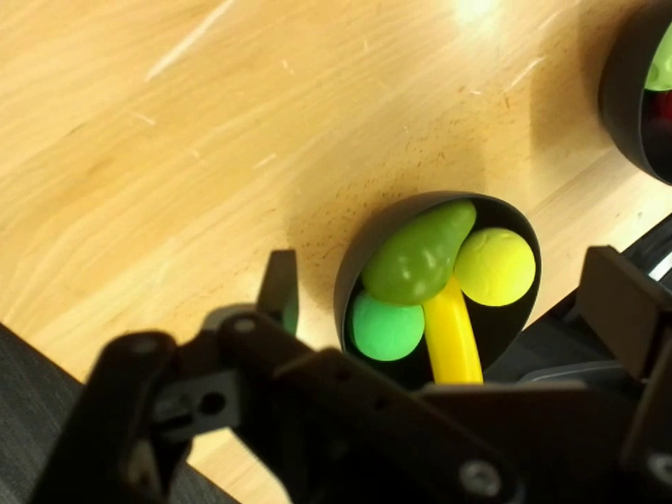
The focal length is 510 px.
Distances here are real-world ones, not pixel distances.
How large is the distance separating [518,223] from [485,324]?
94 millimetres

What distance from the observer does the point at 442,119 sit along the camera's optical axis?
0.377 meters

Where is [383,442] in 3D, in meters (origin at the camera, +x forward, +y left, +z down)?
(0.073, -0.007, 0.027)

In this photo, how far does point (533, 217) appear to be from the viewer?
1.420 feet

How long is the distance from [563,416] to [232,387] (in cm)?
6.4

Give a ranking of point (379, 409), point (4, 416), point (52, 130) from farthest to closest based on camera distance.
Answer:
point (4, 416)
point (52, 130)
point (379, 409)

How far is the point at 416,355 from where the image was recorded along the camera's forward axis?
417 millimetres

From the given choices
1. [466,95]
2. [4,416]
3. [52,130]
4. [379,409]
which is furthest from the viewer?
[4,416]

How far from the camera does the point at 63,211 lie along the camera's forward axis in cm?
32.3

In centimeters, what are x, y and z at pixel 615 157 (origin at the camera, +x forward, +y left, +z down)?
(44.0, -24.6, -8.3)

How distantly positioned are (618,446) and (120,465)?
2.97 inches

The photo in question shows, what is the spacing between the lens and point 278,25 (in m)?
0.321

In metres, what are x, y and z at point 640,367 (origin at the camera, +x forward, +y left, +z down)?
(0.125, -0.076, 0.029)

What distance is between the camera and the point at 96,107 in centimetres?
30.9

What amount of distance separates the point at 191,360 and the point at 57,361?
29.1 cm

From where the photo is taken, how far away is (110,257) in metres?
0.340

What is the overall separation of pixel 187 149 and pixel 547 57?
0.273 m

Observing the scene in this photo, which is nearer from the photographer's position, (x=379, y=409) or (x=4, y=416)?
(x=379, y=409)

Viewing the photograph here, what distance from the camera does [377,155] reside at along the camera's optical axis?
37.0cm

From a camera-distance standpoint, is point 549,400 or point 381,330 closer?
point 549,400

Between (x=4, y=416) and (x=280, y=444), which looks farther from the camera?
(x=4, y=416)

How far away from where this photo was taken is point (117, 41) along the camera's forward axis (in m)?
0.300

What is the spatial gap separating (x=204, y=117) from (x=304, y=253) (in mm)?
117
